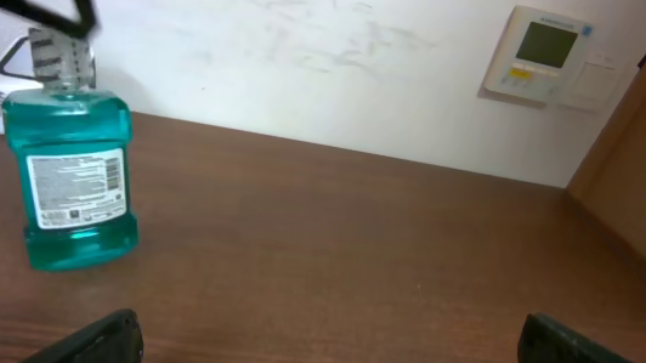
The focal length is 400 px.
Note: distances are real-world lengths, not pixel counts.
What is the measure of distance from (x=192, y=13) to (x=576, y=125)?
0.642 metres

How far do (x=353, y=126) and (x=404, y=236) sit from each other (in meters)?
0.239

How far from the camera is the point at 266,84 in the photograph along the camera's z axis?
0.594 metres

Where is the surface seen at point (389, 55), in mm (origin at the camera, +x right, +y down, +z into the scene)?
(99, -188, 587)

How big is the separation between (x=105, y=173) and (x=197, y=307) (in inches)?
4.78

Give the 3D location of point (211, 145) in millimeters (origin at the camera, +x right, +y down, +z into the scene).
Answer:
(-155, -51, 553)

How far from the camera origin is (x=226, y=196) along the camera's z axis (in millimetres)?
450

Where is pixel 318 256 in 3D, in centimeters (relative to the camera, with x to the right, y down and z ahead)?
(-0.4, 7.5, 39.1)

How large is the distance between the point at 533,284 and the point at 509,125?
31.9cm

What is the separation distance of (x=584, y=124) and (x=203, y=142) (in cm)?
63.2

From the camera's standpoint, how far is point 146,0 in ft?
1.728

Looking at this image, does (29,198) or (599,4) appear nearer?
(29,198)

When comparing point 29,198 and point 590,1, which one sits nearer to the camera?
point 29,198

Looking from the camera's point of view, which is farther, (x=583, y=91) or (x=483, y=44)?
(x=583, y=91)

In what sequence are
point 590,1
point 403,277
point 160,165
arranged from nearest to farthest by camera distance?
point 403,277
point 160,165
point 590,1

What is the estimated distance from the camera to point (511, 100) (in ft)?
2.091

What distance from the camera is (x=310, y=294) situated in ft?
1.125

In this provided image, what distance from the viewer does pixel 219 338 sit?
0.285 m

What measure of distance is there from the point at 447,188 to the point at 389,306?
0.303m

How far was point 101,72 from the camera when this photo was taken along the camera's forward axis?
56.7 cm

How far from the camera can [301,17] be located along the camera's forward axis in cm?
55.2

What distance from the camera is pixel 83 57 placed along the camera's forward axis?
269 millimetres

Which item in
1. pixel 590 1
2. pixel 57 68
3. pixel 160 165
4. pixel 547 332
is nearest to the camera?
pixel 547 332
